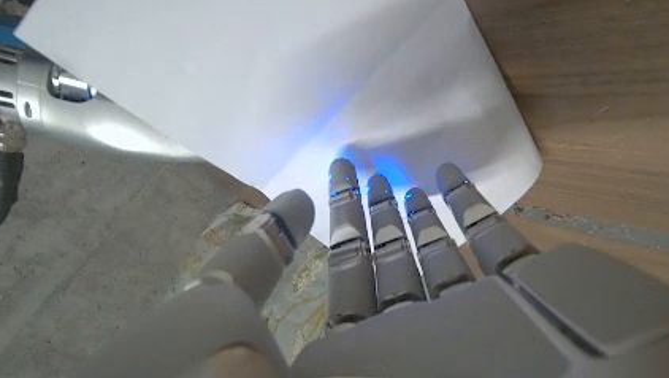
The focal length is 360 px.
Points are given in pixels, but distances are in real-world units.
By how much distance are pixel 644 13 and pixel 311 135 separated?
148mm

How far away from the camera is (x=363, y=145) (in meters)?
0.184

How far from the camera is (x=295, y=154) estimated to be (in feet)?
0.633

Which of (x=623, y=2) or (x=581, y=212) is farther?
(x=581, y=212)

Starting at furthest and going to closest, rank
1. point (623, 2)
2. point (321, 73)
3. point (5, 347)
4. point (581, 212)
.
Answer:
1. point (5, 347)
2. point (581, 212)
3. point (321, 73)
4. point (623, 2)

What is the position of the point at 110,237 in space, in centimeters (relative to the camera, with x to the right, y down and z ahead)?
(-50.3, 10.5, 86.4)

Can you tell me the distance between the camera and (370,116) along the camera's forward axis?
7.09 inches

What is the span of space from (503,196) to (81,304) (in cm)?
95.1

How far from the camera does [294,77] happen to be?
0.180 m

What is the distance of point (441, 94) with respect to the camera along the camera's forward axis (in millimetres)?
176

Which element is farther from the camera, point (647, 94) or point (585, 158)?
point (585, 158)

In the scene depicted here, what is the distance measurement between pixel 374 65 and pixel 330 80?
0.074 feet

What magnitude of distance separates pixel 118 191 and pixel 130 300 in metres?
0.242

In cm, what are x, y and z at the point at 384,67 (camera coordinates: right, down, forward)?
(2.5, -5.3, 17.4)

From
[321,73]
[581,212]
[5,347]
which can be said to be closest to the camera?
[321,73]

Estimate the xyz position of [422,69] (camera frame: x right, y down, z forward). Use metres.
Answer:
(0.044, -0.053, 0.173)

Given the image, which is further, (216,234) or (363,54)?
(216,234)

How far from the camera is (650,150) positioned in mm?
164

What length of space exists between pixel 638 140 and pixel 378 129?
0.433 ft

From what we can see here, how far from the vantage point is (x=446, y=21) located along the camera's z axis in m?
0.170

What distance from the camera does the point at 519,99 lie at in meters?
0.194

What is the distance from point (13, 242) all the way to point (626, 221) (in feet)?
3.308

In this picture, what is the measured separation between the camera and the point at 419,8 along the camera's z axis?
169 mm
